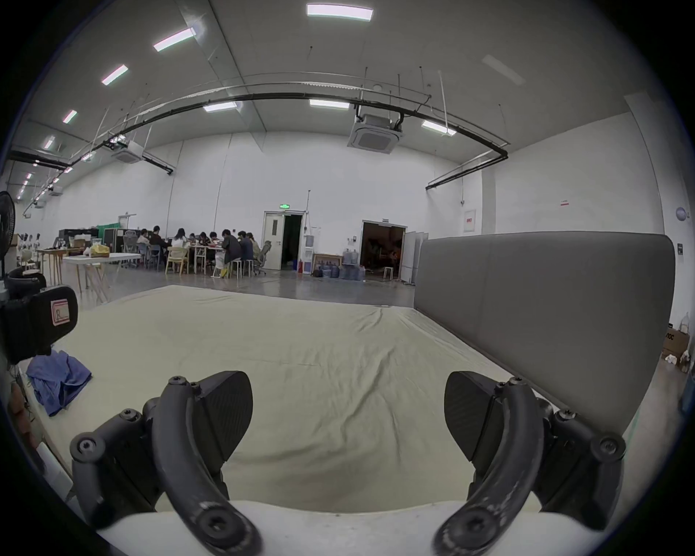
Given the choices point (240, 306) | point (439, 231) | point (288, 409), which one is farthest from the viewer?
point (439, 231)

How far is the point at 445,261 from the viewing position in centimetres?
109.2

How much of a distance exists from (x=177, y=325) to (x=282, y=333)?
18.89 inches

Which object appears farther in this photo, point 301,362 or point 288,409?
point 301,362

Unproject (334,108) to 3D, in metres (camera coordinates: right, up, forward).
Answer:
(-0.403, 5.237, 5.018)

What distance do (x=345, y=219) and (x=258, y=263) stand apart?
336.8 centimetres

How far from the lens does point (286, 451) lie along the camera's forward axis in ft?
0.92

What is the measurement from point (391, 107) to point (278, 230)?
5.39m

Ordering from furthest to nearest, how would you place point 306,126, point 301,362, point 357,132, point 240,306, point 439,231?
point 439,231, point 306,126, point 357,132, point 240,306, point 301,362

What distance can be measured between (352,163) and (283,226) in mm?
3426

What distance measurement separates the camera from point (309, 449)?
0.975ft

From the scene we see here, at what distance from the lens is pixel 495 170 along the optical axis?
20.211 ft

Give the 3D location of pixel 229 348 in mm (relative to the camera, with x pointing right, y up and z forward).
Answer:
(-409, -246, 620)

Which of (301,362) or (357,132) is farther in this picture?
(357,132)

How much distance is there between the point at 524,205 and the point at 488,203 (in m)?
1.58

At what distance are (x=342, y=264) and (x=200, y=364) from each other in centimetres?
635.1

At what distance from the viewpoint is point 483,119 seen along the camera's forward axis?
3928 mm

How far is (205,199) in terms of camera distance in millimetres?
6259

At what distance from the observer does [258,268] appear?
5.70m

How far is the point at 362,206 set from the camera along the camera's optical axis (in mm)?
7167

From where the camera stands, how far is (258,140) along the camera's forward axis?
5.80m

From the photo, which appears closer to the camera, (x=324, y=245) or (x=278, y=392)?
(x=278, y=392)

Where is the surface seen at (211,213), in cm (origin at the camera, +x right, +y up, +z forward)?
(-503.5, 238.9, 638.5)
